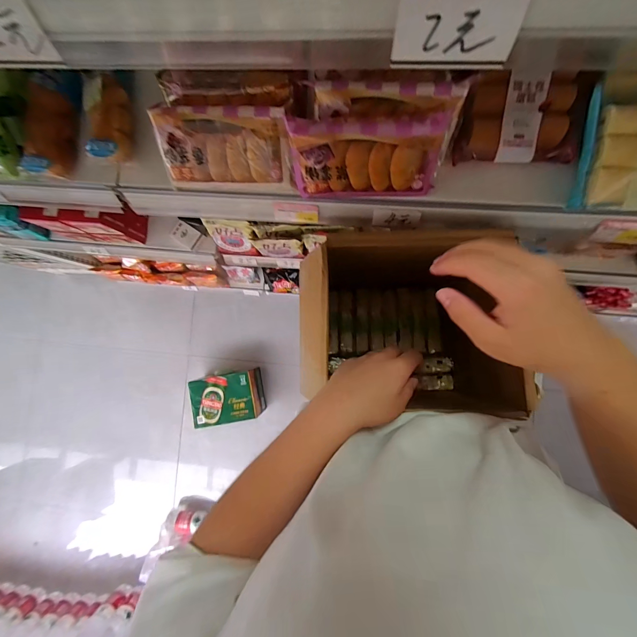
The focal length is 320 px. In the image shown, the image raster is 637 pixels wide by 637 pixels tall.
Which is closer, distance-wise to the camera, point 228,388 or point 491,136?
point 491,136

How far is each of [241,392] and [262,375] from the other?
7.72 inches

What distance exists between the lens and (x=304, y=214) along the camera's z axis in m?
0.485

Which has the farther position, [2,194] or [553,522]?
[2,194]

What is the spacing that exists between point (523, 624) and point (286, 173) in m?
0.479

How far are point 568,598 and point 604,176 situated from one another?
17.79 inches

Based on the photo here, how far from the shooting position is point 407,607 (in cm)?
19.3

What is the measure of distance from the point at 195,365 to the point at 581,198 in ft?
4.805

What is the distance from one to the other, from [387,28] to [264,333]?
1.330 metres

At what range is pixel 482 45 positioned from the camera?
0.188 m

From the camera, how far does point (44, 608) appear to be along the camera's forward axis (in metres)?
1.358

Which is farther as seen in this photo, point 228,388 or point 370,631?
point 228,388

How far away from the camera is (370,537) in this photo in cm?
21.7

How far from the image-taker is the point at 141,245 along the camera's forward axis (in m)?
0.903

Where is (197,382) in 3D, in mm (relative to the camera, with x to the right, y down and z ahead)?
(-518, 273, 1347)

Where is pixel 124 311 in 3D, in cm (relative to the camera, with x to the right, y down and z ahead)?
(-103.2, -3.6, 167.6)

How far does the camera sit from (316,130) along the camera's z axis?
0.375m

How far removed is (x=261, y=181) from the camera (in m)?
0.443

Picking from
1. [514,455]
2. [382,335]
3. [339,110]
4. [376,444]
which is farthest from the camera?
[382,335]

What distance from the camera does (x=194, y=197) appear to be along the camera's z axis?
1.616 feet

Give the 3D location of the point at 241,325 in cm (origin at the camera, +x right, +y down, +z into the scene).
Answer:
(-35.4, 3.1, 145.2)

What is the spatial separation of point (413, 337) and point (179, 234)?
0.673m

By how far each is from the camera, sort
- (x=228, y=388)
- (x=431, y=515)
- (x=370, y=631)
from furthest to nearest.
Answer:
(x=228, y=388)
(x=431, y=515)
(x=370, y=631)
